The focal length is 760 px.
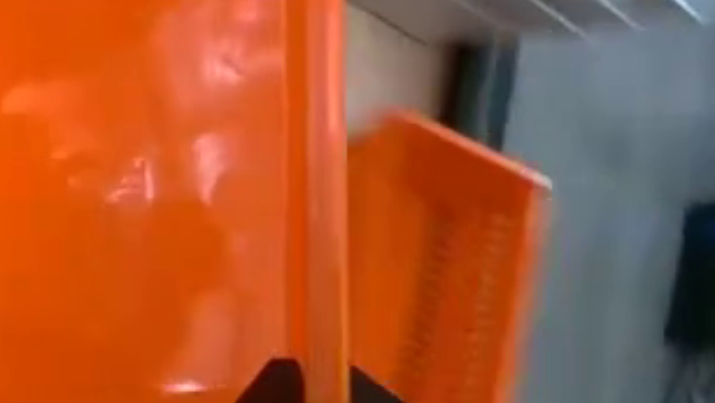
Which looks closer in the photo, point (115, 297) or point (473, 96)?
point (115, 297)

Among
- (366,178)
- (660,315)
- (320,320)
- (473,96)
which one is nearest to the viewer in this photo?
(320,320)

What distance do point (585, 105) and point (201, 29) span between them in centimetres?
194.4

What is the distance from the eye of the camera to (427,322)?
395 millimetres

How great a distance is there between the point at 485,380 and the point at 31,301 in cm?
26.1

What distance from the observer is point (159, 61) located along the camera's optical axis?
17.0cm

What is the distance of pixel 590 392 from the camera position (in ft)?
6.92

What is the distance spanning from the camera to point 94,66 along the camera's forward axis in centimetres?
17.0

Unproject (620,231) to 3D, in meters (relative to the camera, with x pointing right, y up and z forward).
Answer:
(0.687, -0.089, 2.183)

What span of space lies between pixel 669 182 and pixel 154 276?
240.5 cm

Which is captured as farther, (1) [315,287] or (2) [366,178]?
(2) [366,178]

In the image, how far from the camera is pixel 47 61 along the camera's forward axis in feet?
0.56

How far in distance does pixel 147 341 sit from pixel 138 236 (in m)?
0.02

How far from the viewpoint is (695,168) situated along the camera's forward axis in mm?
2506

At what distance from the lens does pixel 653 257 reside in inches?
92.01

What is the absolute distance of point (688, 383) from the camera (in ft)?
7.97

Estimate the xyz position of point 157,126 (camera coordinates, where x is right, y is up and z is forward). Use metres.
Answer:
(-0.045, 0.017, 0.167)

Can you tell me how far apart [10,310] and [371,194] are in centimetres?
21.5

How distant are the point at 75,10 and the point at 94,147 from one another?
3.3cm

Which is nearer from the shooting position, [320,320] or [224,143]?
[320,320]

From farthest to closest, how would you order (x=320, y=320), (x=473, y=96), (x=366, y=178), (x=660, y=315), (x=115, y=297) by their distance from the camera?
(x=660, y=315) > (x=473, y=96) > (x=366, y=178) > (x=115, y=297) > (x=320, y=320)

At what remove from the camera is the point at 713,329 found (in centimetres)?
234.8

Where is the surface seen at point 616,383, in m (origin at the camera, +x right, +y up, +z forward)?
(0.701, -0.507, 2.205)
